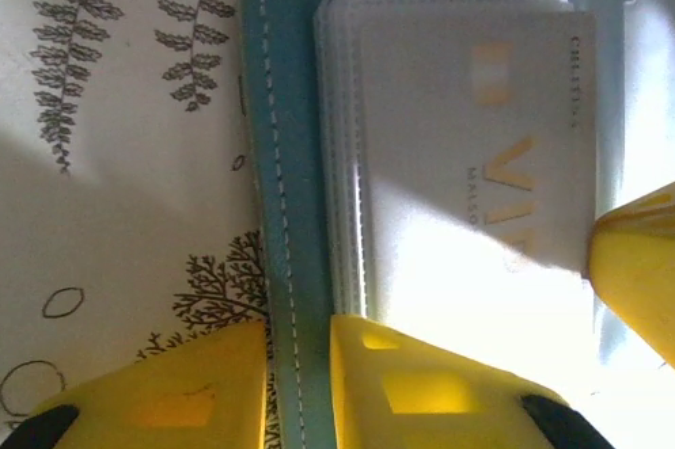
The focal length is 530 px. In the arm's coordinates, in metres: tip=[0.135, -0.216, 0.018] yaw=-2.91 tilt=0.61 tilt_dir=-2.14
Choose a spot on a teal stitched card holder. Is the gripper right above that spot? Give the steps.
Teal stitched card holder: pixel (279, 164)
Where the gripper would land: (299, 343)
Error right in the image ≈ -0.004 m
Error up in the image ≈ 0.033 m
Image right, in the arm's axes = (cos(yaw), sin(yaw)) = (cos(-2.91), sin(-2.91)) = (-0.973, -0.230)
Image up, in the arm's axes = (-sin(yaw), cos(yaw)) = (0.230, -0.973)
Move = error right × image right + error up × image up = -0.004 × (-0.973, -0.230) + 0.033 × (0.230, -0.973) = (0.011, -0.031) m
Goal = tip + move = (0.135, -0.216) + (0.011, -0.031) = (0.146, -0.247) m
Length of the move = √(0.011² + (-0.031)²) = 0.033 m
Lined up (within 0.02 m)? 0.033 ≥ 0.02, so no
